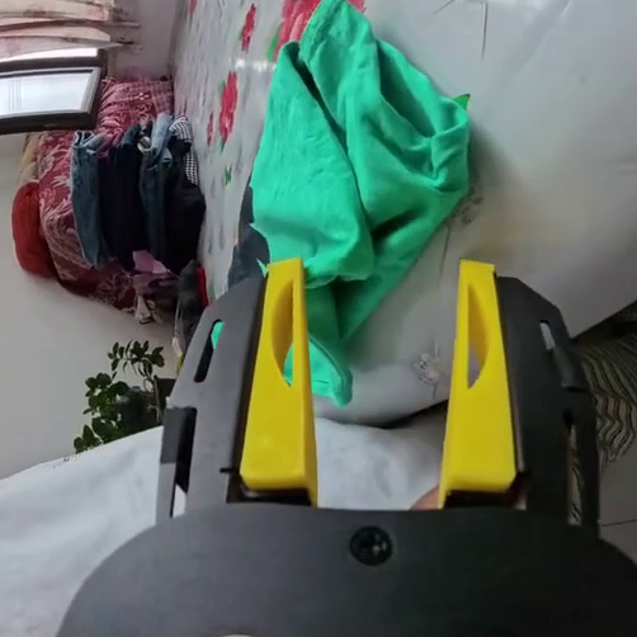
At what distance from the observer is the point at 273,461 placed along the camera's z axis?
6.8cm

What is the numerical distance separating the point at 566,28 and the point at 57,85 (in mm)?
2296

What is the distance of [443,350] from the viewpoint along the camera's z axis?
0.21 meters

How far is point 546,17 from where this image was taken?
0.305 ft

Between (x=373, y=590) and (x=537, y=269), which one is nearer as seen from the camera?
(x=373, y=590)

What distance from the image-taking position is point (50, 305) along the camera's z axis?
4.848ft

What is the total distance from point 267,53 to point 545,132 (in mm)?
392

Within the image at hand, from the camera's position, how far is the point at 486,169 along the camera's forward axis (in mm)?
148

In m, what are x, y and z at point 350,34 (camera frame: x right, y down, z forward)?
(0.017, -0.179, 0.181)

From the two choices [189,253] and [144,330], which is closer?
[189,253]

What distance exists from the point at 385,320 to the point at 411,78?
6.12 inches

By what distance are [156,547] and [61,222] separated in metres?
1.56

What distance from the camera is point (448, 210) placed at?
0.16 m

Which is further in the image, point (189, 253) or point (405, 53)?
point (189, 253)

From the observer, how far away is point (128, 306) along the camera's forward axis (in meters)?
1.65

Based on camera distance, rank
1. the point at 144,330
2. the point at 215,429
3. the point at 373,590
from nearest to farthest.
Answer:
the point at 373,590 < the point at 215,429 < the point at 144,330

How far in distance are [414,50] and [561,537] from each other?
0.751 feet

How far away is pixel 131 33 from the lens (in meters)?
1.26

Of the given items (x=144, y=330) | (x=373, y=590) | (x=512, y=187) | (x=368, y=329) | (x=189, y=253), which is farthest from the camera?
(x=144, y=330)

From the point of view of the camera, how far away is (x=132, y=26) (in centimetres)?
123.1

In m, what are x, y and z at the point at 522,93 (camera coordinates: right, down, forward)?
(0.088, -0.096, 0.118)

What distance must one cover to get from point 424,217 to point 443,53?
0.09m

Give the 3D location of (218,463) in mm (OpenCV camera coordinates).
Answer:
(-20, 29, 69)
